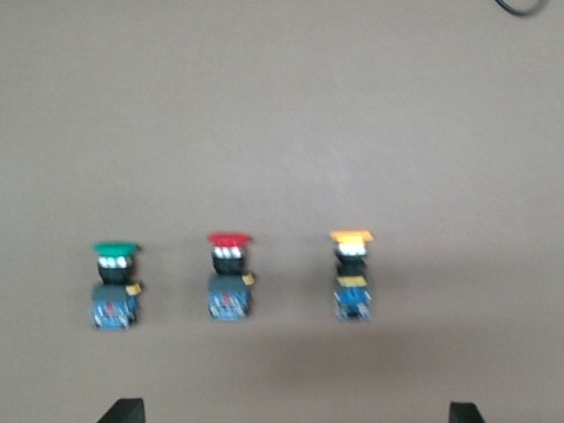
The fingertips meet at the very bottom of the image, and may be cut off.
**Question:** Distance between end-effector fingertips and the green button at pixel (118, 286) (inches)?
**Answer:** 14.5

